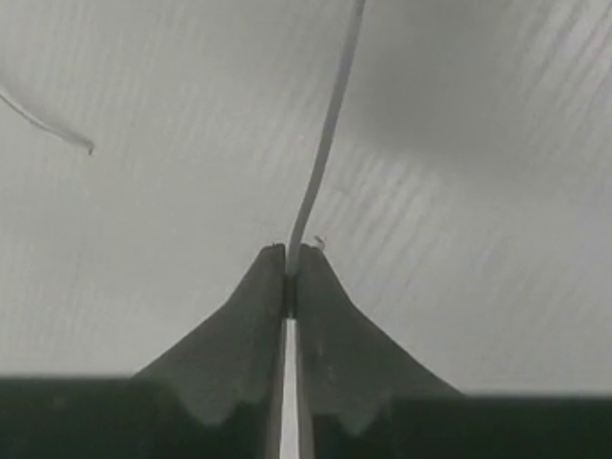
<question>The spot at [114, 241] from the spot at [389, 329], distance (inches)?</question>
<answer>Roughly 3.7 inches</answer>
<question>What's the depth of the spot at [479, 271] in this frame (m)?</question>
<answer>Roughly 0.209 metres</answer>
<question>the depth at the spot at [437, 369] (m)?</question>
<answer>Roughly 0.225 metres</answer>
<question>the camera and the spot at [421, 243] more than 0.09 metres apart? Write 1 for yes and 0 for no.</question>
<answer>1</answer>
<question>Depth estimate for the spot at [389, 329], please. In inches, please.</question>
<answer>Roughly 8.8 inches</answer>
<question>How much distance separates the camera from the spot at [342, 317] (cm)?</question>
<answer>Roughly 10.3 centimetres</answer>
